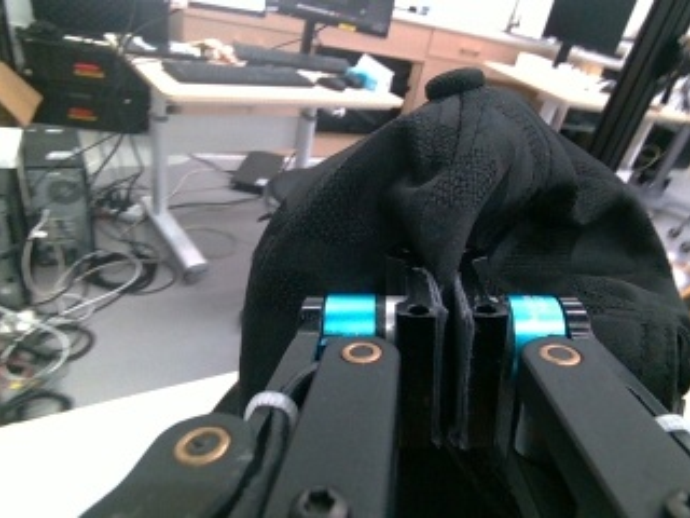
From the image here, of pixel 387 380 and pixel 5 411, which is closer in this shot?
pixel 387 380

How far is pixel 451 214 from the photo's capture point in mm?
93

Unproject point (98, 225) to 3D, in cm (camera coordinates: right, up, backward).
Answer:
(-87.3, 11.9, -174.1)

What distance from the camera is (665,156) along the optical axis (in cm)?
307.9

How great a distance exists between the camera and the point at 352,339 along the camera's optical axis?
7.6 centimetres

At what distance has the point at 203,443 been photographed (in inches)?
2.26

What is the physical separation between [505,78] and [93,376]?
2101mm

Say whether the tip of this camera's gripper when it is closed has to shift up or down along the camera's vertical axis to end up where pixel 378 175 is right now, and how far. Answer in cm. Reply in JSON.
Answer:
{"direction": "up", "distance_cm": 2.6}

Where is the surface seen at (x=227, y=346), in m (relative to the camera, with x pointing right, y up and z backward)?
(-0.333, -0.250, -1.373)

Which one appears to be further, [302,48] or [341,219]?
[302,48]

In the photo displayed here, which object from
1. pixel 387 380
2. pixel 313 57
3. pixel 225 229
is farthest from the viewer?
pixel 225 229

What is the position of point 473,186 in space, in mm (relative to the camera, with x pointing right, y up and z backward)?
(26, 15, -94)

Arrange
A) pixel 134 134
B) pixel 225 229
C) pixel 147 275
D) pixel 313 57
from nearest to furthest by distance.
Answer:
pixel 147 275, pixel 313 57, pixel 225 229, pixel 134 134

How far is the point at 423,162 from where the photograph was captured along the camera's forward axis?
3.90 inches

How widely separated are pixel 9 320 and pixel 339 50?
70.20 inches

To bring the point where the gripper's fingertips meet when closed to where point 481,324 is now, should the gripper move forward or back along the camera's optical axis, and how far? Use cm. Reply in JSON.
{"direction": "back", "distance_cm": 3.2}

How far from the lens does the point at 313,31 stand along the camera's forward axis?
181.0 centimetres

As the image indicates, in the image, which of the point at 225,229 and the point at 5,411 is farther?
the point at 225,229

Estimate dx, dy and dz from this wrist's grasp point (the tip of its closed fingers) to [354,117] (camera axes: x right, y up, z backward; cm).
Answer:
(4.1, 81.9, -258.4)

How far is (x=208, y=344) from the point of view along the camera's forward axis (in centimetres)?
137.2

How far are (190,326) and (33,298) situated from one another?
16.30 inches

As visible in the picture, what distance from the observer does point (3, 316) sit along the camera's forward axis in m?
1.265

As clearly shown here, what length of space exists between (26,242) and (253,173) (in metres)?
1.095

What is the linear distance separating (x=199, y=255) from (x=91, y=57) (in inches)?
50.99

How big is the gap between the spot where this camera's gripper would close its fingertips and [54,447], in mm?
405

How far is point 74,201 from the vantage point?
1447 millimetres

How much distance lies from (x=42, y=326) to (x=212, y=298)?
446 mm
